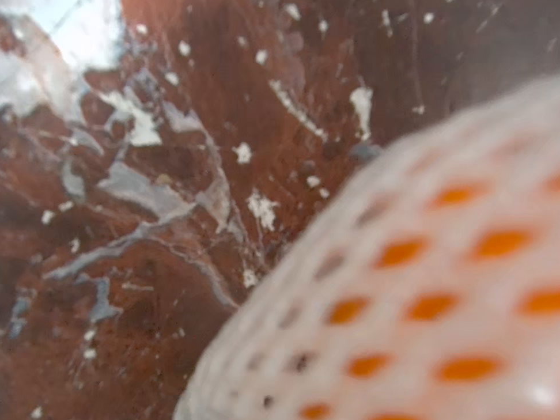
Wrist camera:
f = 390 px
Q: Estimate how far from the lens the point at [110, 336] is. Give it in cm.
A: 7.7 cm
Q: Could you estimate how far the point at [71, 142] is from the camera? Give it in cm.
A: 6.5 cm
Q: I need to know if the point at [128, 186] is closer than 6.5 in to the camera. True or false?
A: true
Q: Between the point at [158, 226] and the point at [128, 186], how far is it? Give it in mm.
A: 10 mm
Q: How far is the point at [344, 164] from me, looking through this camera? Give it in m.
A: 0.090 m
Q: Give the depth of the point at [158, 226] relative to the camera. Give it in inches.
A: 3.0 in
